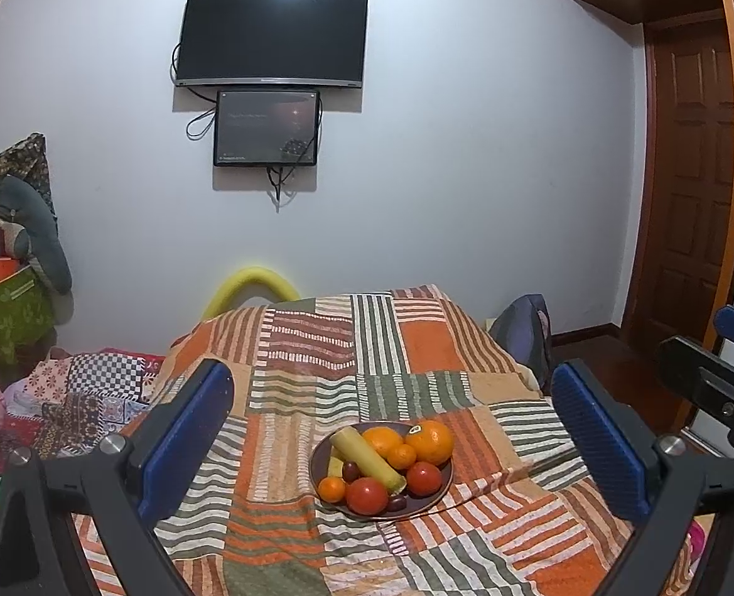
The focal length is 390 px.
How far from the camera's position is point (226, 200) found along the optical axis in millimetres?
1406

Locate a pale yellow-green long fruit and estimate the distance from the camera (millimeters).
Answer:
[367,461], 463 millimeters

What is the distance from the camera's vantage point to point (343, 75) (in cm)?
127.9

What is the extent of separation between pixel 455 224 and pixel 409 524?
144.2cm

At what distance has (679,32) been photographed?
4.021 feet

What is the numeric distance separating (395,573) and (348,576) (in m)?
0.05

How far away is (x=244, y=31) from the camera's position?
3.697ft

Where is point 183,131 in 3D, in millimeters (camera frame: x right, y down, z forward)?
(-723, -615, 1269)

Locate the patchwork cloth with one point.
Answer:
[293,588]

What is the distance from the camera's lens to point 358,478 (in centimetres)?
45.6

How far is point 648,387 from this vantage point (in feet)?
5.40

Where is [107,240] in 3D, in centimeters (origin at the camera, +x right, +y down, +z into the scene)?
(-107.8, -19.9, 132.2)

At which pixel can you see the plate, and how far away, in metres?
(439, 497), 0.436 metres

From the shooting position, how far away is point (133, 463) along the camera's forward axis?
0.07 metres

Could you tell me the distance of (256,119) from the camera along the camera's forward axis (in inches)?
49.42

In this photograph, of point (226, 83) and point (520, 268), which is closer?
point (226, 83)

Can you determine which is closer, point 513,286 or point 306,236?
point 306,236

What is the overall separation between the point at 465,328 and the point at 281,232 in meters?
0.89

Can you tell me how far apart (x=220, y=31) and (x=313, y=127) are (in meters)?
0.54

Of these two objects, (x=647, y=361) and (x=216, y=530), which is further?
(x=647, y=361)
